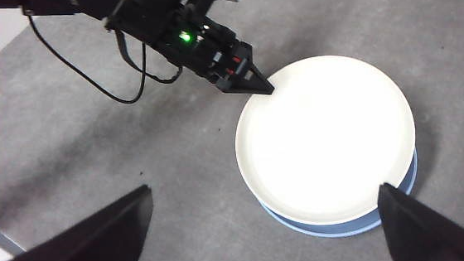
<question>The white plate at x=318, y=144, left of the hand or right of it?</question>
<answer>right</answer>
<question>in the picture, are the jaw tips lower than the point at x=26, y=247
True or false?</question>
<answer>false</answer>
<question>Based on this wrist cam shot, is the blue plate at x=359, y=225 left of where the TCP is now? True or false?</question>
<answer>false</answer>
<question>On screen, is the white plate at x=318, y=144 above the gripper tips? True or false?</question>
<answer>true</answer>
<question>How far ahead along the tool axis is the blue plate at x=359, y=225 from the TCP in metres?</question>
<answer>0.219 m</answer>
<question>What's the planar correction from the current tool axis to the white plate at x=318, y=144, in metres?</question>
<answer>right: 0.062 m, then down: 0.128 m</answer>
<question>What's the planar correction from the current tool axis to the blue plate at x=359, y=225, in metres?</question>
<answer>right: 0.099 m, then down: 0.189 m</answer>
